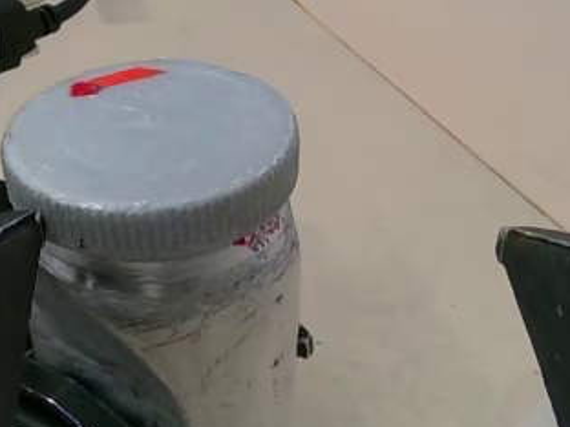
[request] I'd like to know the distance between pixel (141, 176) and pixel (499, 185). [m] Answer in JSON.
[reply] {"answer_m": 0.365}
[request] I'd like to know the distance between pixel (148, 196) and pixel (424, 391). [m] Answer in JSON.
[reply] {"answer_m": 0.228}
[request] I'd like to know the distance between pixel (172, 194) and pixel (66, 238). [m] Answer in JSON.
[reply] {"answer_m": 0.018}
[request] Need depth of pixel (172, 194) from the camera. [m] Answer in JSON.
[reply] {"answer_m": 0.111}
